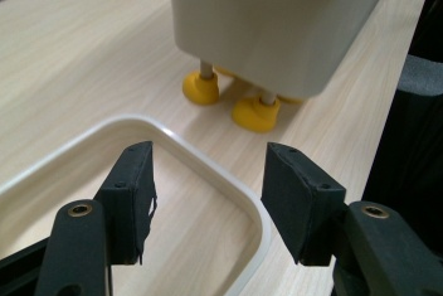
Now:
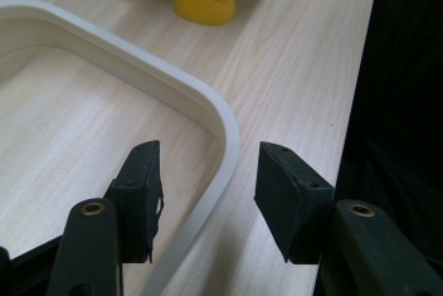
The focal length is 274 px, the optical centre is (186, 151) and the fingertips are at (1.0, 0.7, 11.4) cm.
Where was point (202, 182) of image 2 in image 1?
[243, 253]
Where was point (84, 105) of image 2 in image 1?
[165, 187]
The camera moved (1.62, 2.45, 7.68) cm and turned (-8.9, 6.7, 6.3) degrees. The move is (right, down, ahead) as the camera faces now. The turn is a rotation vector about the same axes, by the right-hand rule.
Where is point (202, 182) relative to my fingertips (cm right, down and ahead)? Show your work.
Same point in image 1: (243, 253)
Lens distortion: small
Without the rotation = (243, 253) rotated by (8.9, -6.7, -6.3) degrees = (216, 201)
Parallax in y = 201 - 182 = 19 px
Pixels from centre = 201 - 151 = 50 px
Depth = (focal length · move down - pixels from centre · move ahead) / parallax = (274 · 2.45 - 50 · 7.68) / 19 = (671.3 - 384) / 19 = 287.3 / 19 = 15.1 cm
Right of the camera = (x - centre x) · depth / focal length = (202 - 186) · 15.1 / 274 = 0.9 cm
Down from the camera = (y - centre y) · depth / focal length = (182 - 151) · 15.1 / 274 = 1.7 cm
Offset = (right, down, depth) - fingertips = (0.9, 1.7, 15.1) - (1.0, 0.7, 11.4) = (-0.1, 1.0, 3.7) cm
If I closed now, would that point be between the fingertips? no
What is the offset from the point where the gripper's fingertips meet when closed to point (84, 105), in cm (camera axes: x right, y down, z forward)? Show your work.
Same point in image 1: (165, 187)
Lens distortion: small
Without the rotation = (165, 187) rotated by (8.9, -6.7, -6.3) degrees = (134, 148)
Parallax in x = 134 - 84 = 50 px
Pixels from centre = 134 - 186 = -52 px
Depth = (focal length · move right - pixels from centre · move ahead) / parallax = (274 · 1.62 - (-52) · 7.68) / 50 = (443.88 - (-399.36)) / 50 = 843.24 / 50 = 16.9 cm
Right of the camera = (x - centre x) · depth / focal length = (84 - 186) · 16.9 / 274 = -6.3 cm
Down from the camera = (y - centre y) · depth / focal length = (105 - 151) · 16.9 / 274 = -2.8 cm
Offset = (right, down, depth) - fingertips = (-6.3, -2.8, 16.9) - (1.0, 0.7, 11.4) = (-7.3, -3.5, 5.5) cm
If I closed now, would that point be between the fingertips? no
